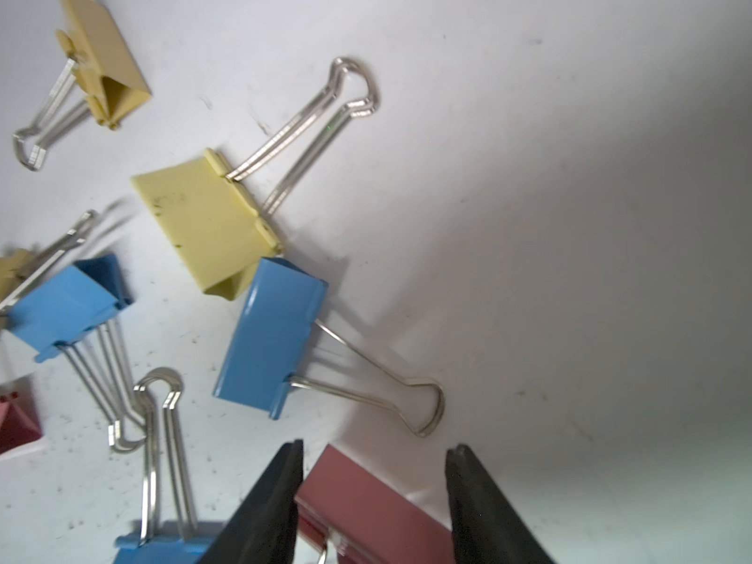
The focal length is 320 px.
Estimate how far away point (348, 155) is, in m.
0.122
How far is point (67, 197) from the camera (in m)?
0.154
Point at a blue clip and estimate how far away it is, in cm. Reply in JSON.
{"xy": [285, 296], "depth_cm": 11.4}
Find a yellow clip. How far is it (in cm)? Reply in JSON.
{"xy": [213, 222], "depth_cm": 12.1}
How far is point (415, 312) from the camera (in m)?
0.117
